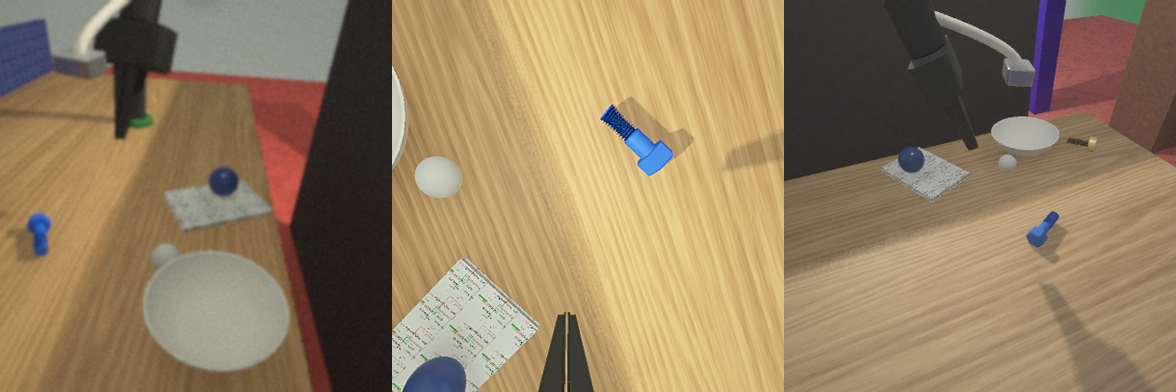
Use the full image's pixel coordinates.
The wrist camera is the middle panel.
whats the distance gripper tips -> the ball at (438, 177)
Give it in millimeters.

Approximately 181 mm

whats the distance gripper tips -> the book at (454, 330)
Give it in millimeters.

Approximately 208 mm

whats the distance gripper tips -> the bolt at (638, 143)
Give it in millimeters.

Approximately 187 mm

